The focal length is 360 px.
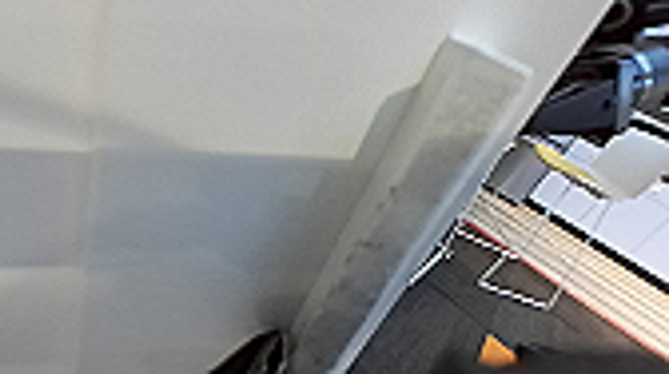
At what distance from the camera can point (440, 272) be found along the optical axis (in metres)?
1.971

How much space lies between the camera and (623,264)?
10.037 ft

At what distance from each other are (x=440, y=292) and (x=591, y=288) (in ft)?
4.822

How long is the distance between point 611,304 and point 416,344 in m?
1.852

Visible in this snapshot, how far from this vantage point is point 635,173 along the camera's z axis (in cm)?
190.7

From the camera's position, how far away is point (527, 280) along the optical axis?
2304 millimetres

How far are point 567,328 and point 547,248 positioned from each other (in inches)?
37.00

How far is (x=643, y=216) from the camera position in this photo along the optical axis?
2995 millimetres

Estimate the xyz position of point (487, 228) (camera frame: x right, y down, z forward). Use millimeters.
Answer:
(1195, 241, 2697)

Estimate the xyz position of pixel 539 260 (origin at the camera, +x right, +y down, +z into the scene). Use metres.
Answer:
(1.524, 0.463, 2.582)

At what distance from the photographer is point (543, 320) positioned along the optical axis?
6.545 ft

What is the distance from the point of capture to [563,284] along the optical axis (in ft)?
7.978

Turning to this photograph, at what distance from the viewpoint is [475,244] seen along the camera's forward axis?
243.6cm

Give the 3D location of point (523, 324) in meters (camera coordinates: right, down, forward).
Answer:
(1.029, 0.677, 1.886)

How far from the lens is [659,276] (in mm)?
2915

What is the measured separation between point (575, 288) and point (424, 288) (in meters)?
1.380
